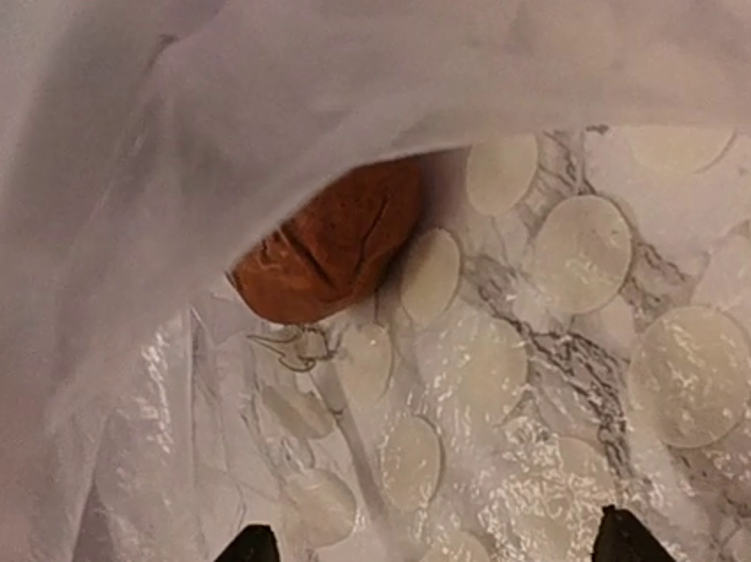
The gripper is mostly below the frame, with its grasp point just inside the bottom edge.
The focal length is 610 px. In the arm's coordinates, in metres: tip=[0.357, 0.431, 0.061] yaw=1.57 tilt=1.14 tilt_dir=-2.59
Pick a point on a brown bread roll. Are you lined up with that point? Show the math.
Brown bread roll: at (326, 258)
Going straight down, the gripper lands at: (595, 533)
Error right in the picture ≈ -0.068 m
Error up in the picture ≈ 0.082 m
Picture right, in the arm's axes = (cos(yaw), sin(yaw)) = (cos(1.57), sin(1.57)) = (0.001, 1.000)
Picture up, in the arm's axes = (-sin(yaw), cos(yaw)) = (-1.000, 0.001)
Move = error right × picture right + error up × picture up = -0.068 × (0.001, 1.000) + 0.082 × (-1.000, 0.001) = (-0.082, -0.068) m
Goal = tip + move = (0.357, 0.431) + (-0.082, -0.068) = (0.275, 0.363) m
Distance to move = √((-0.082)² + (-0.068)²) = 0.107 m
Lined up (within 0.02 m)? 0.107 ≥ 0.02, so no
